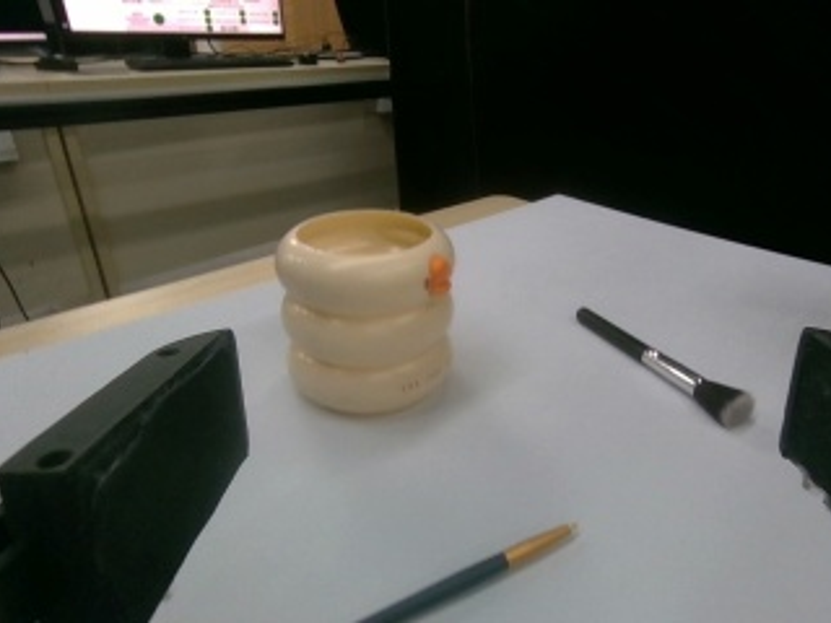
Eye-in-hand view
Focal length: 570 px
(1) How wide should I open the fingers to get around the cream ringed cup?
Solution: about 95 millimeters
(2) Which one is closer to the lens, the cream ringed cup or the black makeup brush, in this image?
Solution: the cream ringed cup
